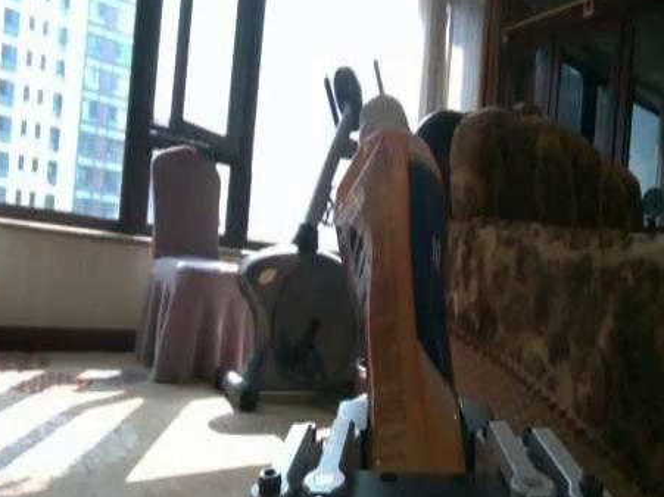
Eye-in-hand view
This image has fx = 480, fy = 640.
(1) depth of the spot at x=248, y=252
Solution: 3.08m
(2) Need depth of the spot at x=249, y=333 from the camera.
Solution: 2.55m
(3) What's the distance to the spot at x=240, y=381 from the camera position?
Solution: 2.17m
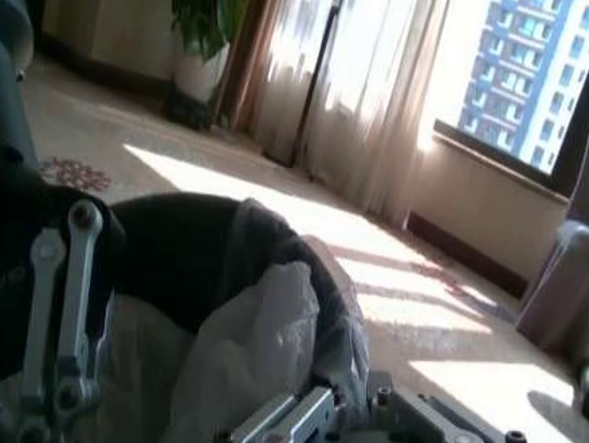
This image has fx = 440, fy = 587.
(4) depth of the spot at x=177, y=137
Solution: 2.38m
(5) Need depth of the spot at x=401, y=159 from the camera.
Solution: 2.63m
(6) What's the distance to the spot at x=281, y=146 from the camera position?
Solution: 3.16m
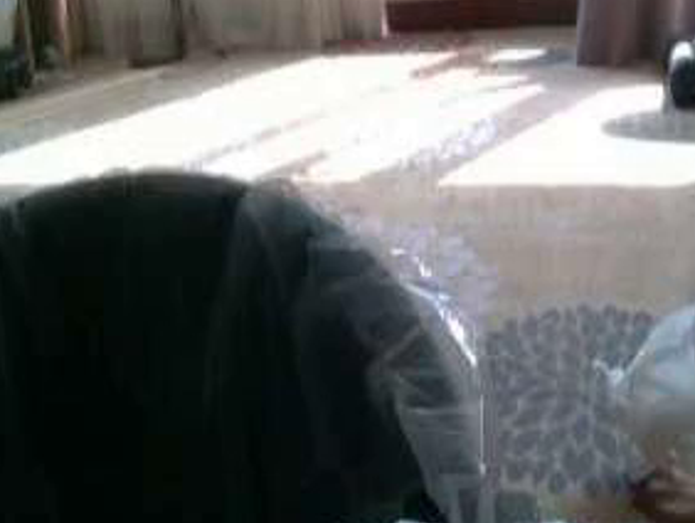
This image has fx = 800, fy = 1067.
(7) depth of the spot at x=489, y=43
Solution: 2.75m
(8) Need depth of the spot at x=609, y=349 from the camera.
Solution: 1.07m
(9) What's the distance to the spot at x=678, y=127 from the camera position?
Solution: 1.77m
